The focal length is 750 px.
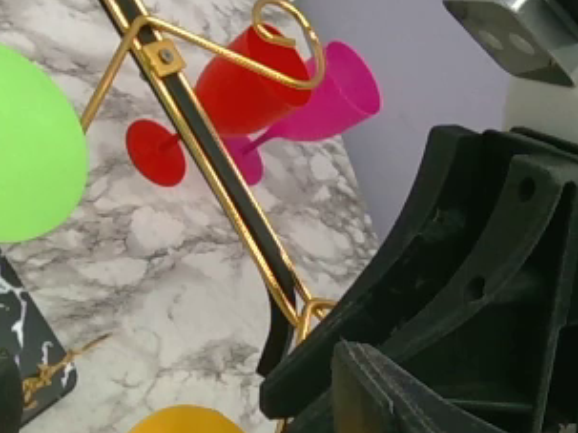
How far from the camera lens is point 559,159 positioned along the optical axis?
226 millimetres

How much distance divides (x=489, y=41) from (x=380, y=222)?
0.775 m

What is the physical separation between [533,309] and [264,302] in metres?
0.542

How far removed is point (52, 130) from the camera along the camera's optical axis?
0.844ft

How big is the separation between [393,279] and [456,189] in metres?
0.037

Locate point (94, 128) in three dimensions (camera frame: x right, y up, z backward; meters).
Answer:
(-0.181, 0.082, -0.688)

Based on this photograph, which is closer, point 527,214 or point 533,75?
point 527,214

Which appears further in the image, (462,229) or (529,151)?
(462,229)

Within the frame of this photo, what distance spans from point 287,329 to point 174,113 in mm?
108

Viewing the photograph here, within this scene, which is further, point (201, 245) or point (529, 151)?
point (201, 245)

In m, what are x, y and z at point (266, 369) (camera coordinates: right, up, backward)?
(-0.011, -0.072, -0.349)

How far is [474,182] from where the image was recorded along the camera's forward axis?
26.8 cm

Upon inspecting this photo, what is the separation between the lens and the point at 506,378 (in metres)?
0.243

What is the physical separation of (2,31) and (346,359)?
61.4 centimetres

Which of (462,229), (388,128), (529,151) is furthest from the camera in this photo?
(388,128)

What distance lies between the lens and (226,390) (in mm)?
669

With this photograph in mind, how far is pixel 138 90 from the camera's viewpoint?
76.1 cm

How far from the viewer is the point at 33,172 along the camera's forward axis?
0.809ft

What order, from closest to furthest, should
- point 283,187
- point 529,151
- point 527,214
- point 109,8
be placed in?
point 527,214 → point 529,151 → point 109,8 → point 283,187

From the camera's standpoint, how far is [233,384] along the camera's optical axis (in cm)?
68.0

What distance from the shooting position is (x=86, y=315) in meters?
0.589

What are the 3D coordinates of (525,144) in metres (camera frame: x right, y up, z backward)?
(0.074, 0.023, -0.248)

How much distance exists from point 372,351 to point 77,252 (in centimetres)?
50.8
